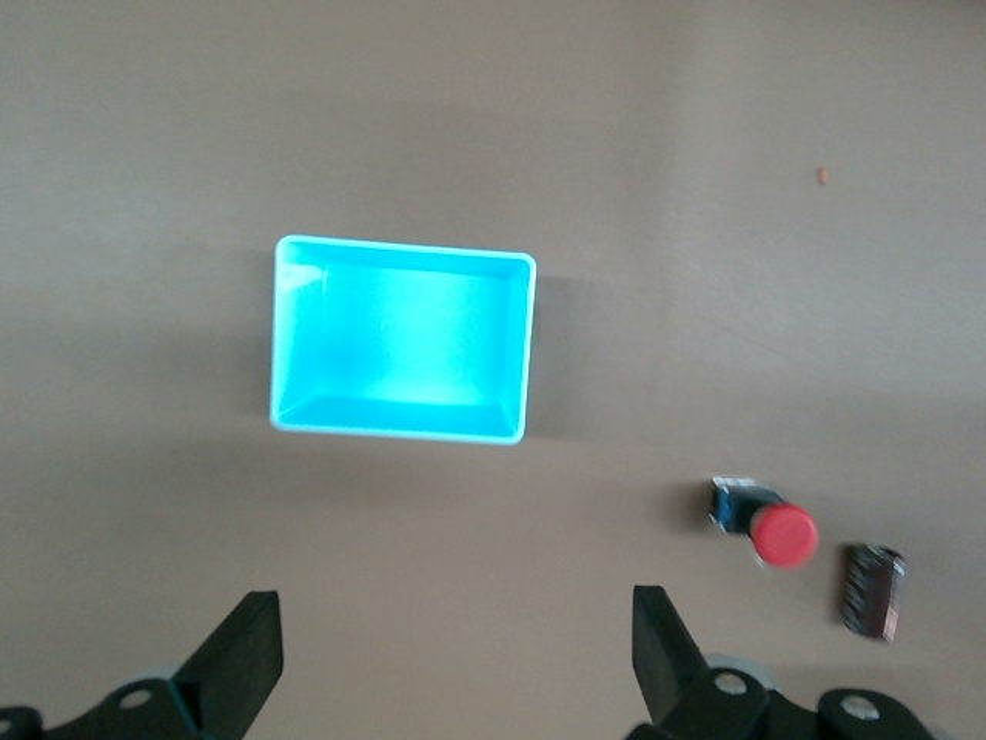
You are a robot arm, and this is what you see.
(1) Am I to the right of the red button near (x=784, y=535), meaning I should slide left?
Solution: Nope
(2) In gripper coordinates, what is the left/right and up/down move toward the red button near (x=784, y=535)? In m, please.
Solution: 0.182 m right / 0.050 m down
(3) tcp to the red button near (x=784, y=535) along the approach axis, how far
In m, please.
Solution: ~0.189 m
